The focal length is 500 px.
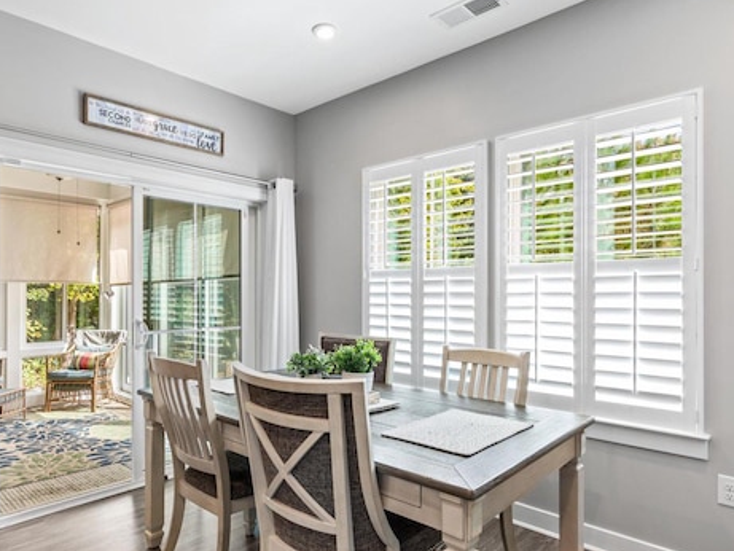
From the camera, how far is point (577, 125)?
2.68 m

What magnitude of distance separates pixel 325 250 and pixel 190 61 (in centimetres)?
162

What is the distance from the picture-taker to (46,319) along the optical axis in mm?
5274

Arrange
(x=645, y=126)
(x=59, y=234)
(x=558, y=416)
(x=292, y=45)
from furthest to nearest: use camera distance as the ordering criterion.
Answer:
(x=59, y=234)
(x=292, y=45)
(x=645, y=126)
(x=558, y=416)

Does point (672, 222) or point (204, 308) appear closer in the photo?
point (672, 222)

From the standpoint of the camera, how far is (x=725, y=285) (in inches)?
89.0

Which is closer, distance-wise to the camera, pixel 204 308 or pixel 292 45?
pixel 292 45

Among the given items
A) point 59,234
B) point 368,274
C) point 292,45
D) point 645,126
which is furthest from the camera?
point 59,234

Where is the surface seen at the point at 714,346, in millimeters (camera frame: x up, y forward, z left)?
(-307, 2277, -1484)

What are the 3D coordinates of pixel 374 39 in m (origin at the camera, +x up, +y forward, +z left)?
(1.39, 2.99, -0.04)

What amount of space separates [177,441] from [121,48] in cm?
238

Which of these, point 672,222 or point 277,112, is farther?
point 277,112

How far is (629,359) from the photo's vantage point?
2476 mm

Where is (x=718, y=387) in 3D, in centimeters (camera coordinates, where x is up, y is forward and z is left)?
(-48, 227, -150)

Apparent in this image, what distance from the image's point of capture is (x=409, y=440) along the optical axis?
170 centimetres

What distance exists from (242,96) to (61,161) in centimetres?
147

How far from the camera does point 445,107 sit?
3.23 m

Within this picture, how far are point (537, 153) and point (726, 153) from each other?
831 mm

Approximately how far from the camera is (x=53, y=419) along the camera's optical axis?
461cm

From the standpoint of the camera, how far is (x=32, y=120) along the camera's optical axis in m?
2.66

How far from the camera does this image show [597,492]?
2.57 m

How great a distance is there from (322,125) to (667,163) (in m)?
2.42

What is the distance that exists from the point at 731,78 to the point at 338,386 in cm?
218
